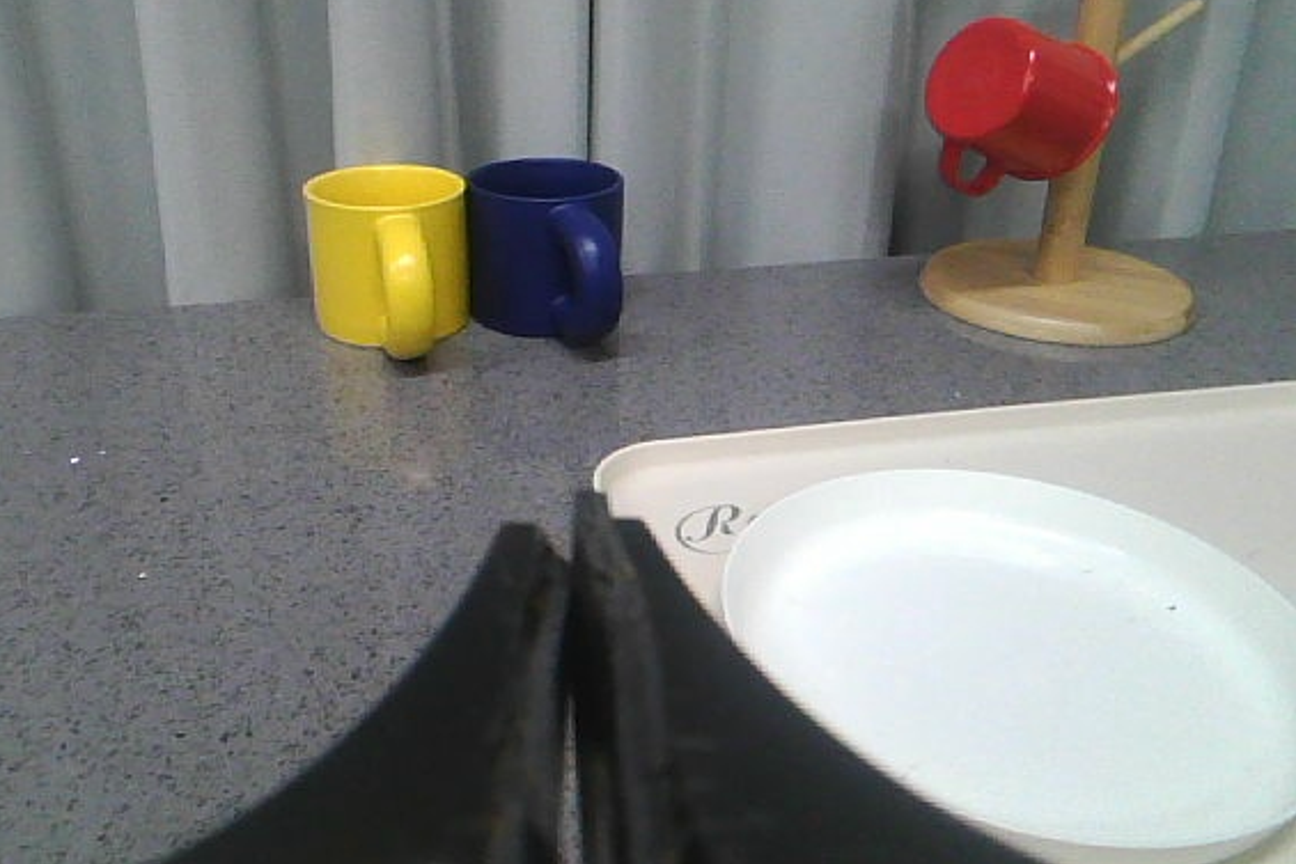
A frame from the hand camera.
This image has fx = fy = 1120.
<question>In the photo, is the yellow mug at (388,234) right or left of the wooden stand at (1051,287)?
A) right B) left</question>
<answer>B)</answer>
<question>Assuming the camera doesn't move, which way should the plate at (1040,654) be pushed sideways so it sits in the horizontal centre of the image?
A) left B) right</question>
<answer>A)</answer>
<question>In this photo, would you say the tray at (1203,459) is down or up from the plate at (1040,654)?
A) up B) down</question>
<answer>A)</answer>
<question>Would the tray at (1203,459) have to shift to the right or to the left to be centred horizontally in the shot?
A) left B) right</question>
<answer>A)</answer>
